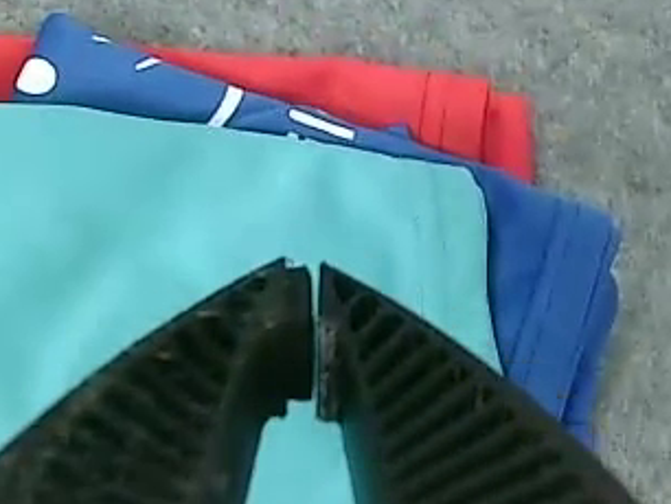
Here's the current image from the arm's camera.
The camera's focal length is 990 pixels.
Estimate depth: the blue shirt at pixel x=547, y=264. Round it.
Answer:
The blue shirt at pixel x=547, y=264 sits about 27 centimetres away.
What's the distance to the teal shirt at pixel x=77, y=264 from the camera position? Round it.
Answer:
Looks like 25 centimetres.
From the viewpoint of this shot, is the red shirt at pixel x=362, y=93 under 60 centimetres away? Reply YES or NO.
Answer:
YES
